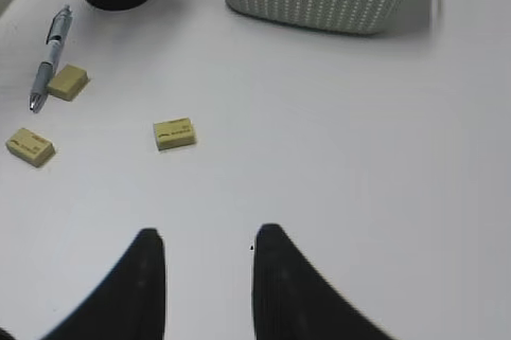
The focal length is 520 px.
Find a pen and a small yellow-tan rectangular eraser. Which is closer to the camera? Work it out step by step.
Pen: at (57, 34), depth ≈ 49.8 cm
Small yellow-tan rectangular eraser: at (27, 145), depth ≈ 41.2 cm
Depths: 41.2 < 49.8
Closer to the camera: small yellow-tan rectangular eraser
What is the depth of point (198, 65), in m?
0.488
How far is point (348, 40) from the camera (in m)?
0.512
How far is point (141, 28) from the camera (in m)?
0.520
